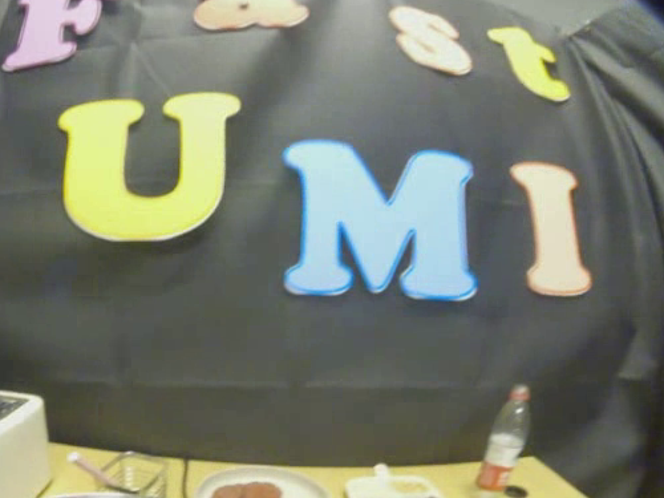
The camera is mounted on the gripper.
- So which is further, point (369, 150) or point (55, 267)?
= point (369, 150)
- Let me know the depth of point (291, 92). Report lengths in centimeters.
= 83.0
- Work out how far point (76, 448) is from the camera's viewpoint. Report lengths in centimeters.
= 61.6
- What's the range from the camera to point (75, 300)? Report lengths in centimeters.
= 66.1
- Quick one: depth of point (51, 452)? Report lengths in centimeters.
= 57.6
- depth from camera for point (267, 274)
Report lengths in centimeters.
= 75.5
